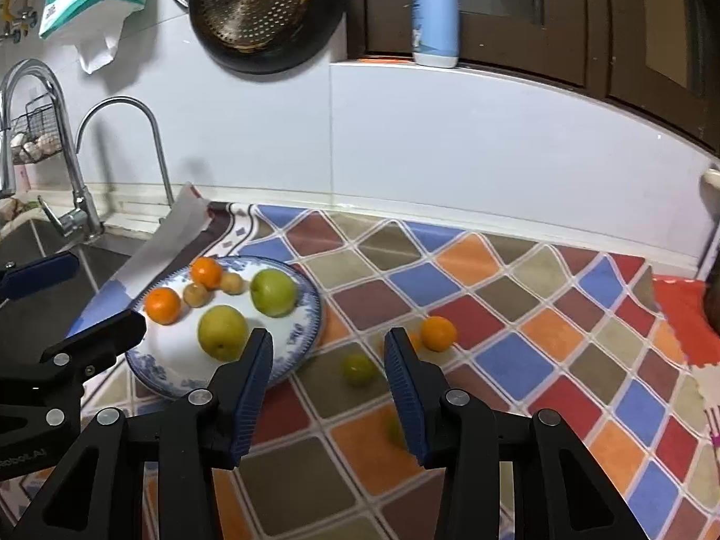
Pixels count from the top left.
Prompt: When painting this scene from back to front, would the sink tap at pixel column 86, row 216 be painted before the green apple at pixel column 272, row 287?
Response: Yes.

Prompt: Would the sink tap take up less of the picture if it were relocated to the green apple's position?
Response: No.

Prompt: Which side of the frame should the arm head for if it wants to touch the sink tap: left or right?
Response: Left.

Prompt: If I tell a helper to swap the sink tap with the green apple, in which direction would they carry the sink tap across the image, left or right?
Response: Right.

